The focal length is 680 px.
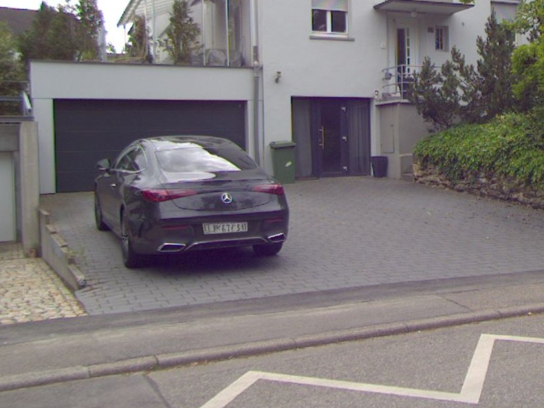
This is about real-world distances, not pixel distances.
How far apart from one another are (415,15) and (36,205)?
11.8 m

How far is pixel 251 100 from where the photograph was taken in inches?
688

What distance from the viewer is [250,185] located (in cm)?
764

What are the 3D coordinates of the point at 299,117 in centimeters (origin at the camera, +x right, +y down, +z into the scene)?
(77, -226, 1840)

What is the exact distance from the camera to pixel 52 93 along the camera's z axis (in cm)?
1641

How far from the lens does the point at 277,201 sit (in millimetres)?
7756

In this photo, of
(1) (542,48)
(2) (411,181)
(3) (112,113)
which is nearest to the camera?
(1) (542,48)

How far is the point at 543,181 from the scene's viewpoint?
1200 cm

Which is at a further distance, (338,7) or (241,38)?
(338,7)

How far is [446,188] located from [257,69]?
6028 millimetres

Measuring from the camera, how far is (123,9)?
21474 millimetres

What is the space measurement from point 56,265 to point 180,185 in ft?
8.06

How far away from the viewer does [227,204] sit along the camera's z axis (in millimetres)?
7487

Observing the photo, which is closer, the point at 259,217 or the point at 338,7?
the point at 259,217

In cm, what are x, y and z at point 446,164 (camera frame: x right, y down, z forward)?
(404, -85, 1526)

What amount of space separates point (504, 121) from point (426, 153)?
257 cm

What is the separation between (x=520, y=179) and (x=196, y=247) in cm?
724

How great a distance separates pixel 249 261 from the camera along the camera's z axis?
770cm

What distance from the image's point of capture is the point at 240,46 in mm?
18950

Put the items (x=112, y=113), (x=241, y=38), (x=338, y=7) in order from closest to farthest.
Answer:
(x=112, y=113)
(x=241, y=38)
(x=338, y=7)

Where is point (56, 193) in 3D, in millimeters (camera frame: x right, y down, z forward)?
(-4304, -233, 14644)

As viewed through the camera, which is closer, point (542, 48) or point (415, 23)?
point (542, 48)

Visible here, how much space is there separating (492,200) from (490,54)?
4.84 m
